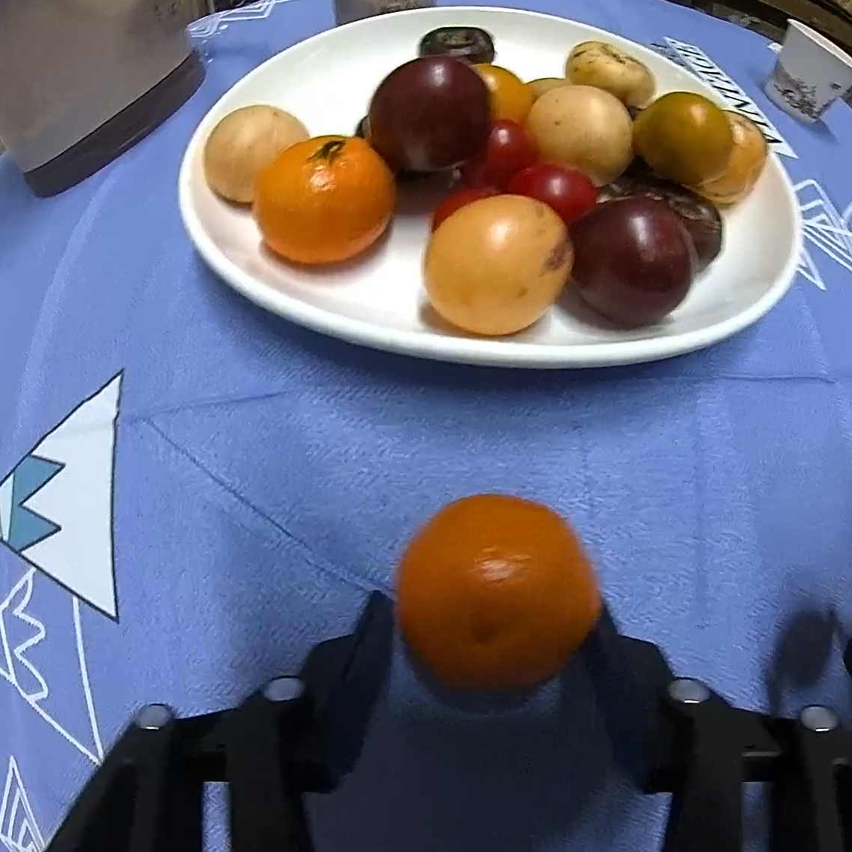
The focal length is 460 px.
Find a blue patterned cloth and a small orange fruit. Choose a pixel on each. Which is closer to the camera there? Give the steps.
Blue patterned cloth: at (146, 486), depth ≈ 12.6 cm
Small orange fruit: at (500, 598), depth ≈ 9.1 cm
Compare the depths: 9.1 < 12.6
Answer: small orange fruit
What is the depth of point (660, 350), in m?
0.11
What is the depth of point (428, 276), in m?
0.11
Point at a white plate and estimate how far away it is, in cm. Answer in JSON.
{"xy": [371, 300], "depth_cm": 13.4}
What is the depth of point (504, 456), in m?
0.14
